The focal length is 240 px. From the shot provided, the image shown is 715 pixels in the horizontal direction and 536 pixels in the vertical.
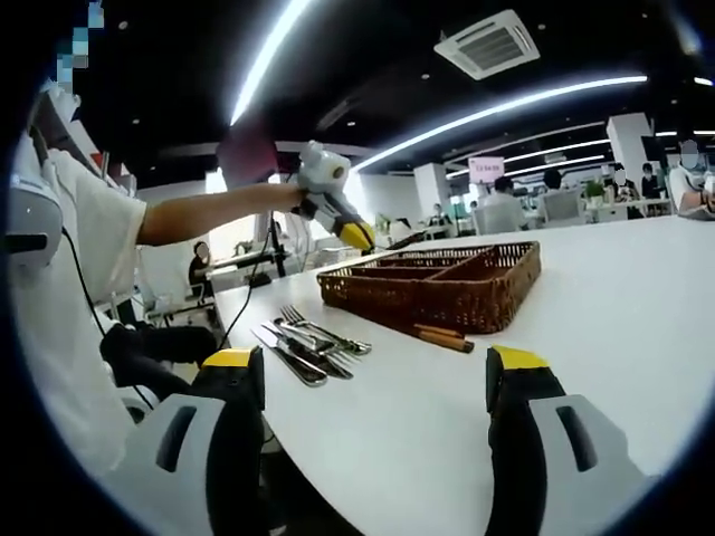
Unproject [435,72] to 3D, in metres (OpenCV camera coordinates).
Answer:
(0.803, -2.218, 2.306)

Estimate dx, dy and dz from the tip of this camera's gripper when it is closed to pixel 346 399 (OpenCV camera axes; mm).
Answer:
(-29, 55, 18)

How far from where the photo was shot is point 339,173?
0.37 metres

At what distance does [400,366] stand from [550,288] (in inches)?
9.37

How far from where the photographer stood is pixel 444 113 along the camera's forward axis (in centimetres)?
341.9

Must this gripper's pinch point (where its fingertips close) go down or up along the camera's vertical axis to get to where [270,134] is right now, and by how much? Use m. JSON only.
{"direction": "up", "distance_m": 0.506}

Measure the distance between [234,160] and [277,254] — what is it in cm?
55.8

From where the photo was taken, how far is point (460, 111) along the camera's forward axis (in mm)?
3284

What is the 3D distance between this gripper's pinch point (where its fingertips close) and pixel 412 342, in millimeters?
107

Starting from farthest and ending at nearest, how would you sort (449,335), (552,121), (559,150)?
(559,150) > (552,121) > (449,335)

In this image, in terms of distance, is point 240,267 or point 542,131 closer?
point 240,267

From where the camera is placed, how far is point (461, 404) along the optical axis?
0.12 meters

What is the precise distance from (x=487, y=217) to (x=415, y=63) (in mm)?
2001

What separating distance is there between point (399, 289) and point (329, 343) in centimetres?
10.5

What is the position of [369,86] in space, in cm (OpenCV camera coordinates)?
(-3.2, -218.5, 267.7)

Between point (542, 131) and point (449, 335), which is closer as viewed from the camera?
point (449, 335)

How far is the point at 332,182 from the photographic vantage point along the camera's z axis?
37.1cm

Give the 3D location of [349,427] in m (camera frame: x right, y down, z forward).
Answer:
(-0.014, 0.112, 0.115)

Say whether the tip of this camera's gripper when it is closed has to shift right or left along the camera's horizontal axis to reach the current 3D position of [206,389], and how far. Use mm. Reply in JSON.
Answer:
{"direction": "left", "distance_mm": 73}

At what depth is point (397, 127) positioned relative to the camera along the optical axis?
404.3 cm

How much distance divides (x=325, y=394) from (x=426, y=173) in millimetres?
6055

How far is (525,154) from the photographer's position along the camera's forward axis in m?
4.03

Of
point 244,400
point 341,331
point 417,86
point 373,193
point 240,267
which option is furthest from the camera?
point 373,193

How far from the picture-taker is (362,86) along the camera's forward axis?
8.760ft

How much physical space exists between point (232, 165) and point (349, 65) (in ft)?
6.90

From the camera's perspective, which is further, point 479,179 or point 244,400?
point 479,179

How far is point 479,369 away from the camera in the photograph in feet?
0.49
